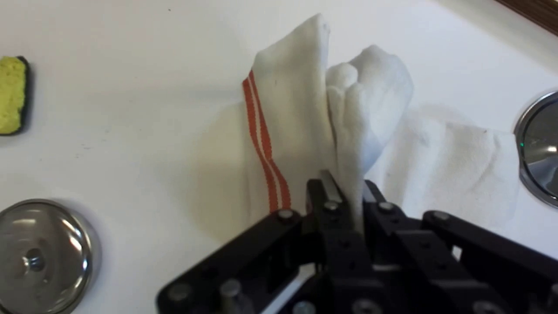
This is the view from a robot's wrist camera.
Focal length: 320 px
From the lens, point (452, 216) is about 12.3 centimeters away.
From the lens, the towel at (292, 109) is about 17.4 centimeters away.
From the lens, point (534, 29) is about 27.8 centimeters away.
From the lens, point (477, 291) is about 7.8 centimeters away.
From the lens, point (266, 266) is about 10.3 centimeters away.
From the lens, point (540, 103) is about 26.9 centimeters away.
